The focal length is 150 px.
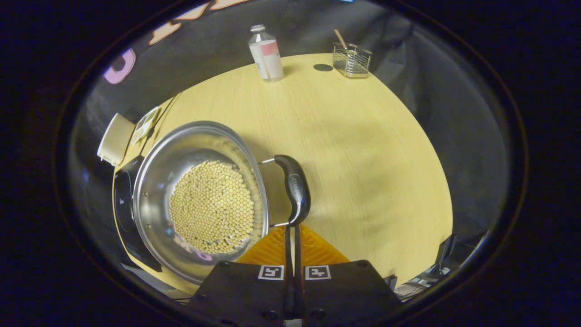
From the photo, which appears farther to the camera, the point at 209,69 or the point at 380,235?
the point at 209,69

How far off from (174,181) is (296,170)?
10.26 inches

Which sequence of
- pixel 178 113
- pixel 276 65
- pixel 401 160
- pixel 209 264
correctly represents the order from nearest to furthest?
1. pixel 209 264
2. pixel 401 160
3. pixel 276 65
4. pixel 178 113

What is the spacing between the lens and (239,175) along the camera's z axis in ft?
0.74

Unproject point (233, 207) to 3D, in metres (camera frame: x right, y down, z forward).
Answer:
(-0.091, 0.072, 0.208)

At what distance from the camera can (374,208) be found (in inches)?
7.23

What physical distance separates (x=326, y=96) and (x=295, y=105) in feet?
0.24

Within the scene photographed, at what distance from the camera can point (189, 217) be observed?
0.21 meters

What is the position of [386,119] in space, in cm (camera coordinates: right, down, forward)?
(19.5, -11.0, 23.6)

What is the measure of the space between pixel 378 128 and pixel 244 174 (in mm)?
258

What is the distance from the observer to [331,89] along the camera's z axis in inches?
11.01

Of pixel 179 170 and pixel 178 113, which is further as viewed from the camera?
pixel 178 113

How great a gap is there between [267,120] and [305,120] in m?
0.07

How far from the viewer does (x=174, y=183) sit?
0.751ft

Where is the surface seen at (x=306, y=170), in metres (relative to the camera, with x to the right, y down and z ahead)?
(0.023, 0.006, 0.218)

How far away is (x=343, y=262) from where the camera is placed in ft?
0.24

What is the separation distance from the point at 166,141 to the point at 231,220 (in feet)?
0.64

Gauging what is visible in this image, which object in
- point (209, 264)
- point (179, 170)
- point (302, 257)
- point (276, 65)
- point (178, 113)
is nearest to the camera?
point (302, 257)

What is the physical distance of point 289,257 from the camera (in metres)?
0.08

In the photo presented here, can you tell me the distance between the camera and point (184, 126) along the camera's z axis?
184 millimetres

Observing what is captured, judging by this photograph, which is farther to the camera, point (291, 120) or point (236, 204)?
point (291, 120)

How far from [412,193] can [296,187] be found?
0.680ft

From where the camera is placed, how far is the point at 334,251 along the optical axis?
0.290 feet
